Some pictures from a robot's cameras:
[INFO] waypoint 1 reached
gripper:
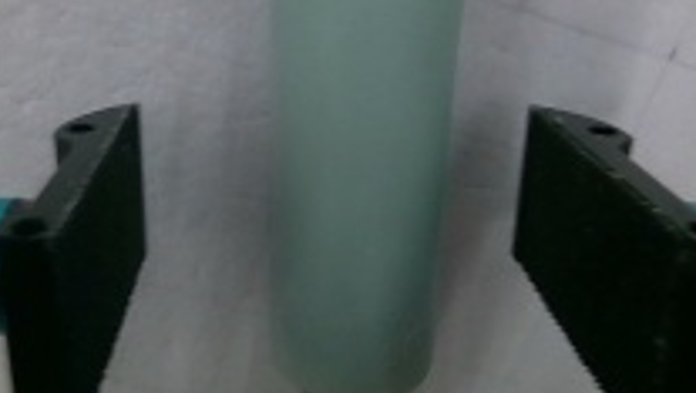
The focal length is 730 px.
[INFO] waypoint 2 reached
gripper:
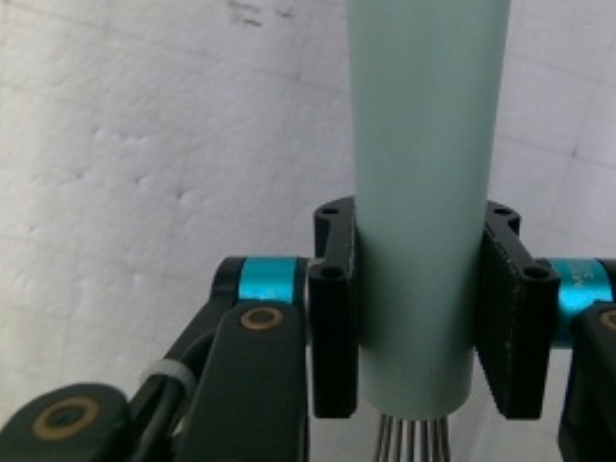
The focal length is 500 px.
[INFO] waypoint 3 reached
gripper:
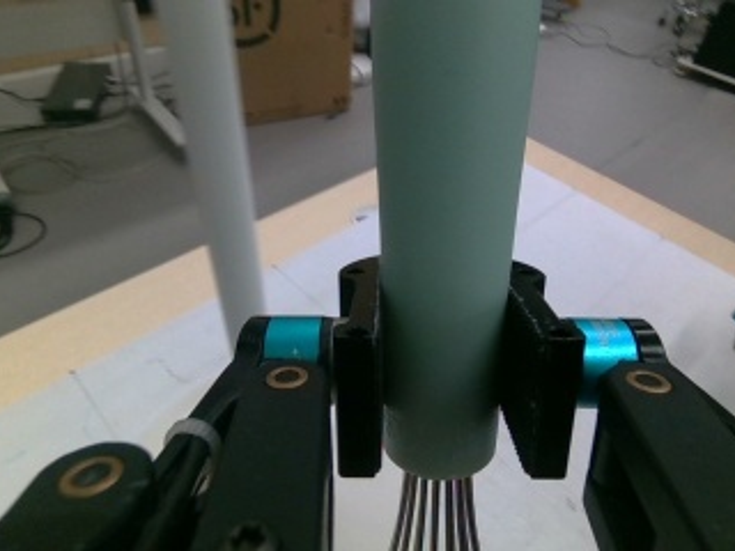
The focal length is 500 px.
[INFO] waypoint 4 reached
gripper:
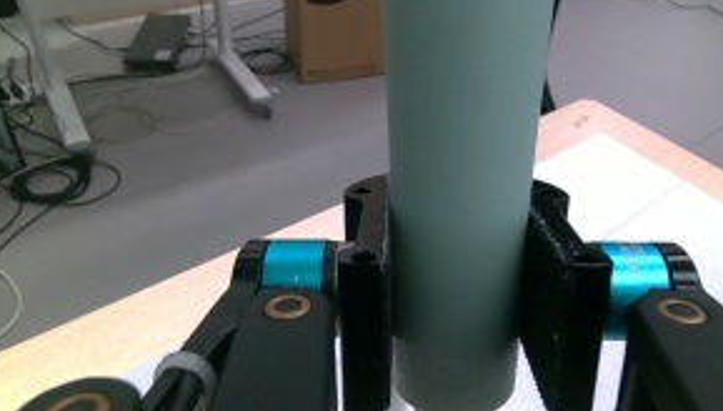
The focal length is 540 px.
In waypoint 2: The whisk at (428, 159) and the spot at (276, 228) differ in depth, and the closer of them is the whisk at (428, 159).
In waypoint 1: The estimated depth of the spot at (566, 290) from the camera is 9 centimetres.
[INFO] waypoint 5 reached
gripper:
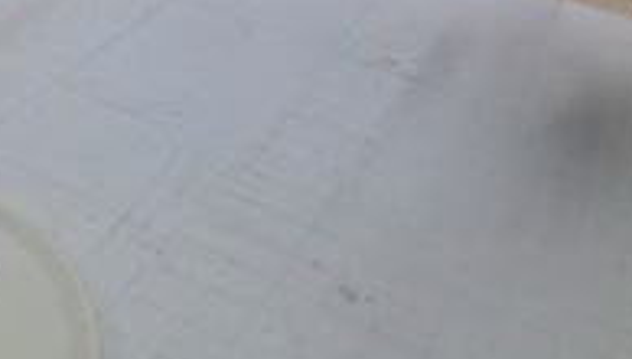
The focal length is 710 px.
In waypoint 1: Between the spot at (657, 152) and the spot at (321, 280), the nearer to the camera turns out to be the spot at (321, 280).
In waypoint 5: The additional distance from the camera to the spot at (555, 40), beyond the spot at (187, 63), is 10 centimetres.
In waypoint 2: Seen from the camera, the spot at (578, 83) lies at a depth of 12 centimetres.
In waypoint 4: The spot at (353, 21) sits 203 centimetres from the camera.
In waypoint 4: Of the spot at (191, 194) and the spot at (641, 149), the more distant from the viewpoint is the spot at (191, 194).
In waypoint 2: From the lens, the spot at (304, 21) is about 12 centimetres away.
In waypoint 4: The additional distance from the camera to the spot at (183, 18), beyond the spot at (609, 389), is 196 centimetres.
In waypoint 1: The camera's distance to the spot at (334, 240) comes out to 9 centimetres.
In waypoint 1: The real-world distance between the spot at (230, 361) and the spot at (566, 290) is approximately 6 centimetres.
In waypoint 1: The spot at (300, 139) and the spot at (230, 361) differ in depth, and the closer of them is the spot at (300, 139).
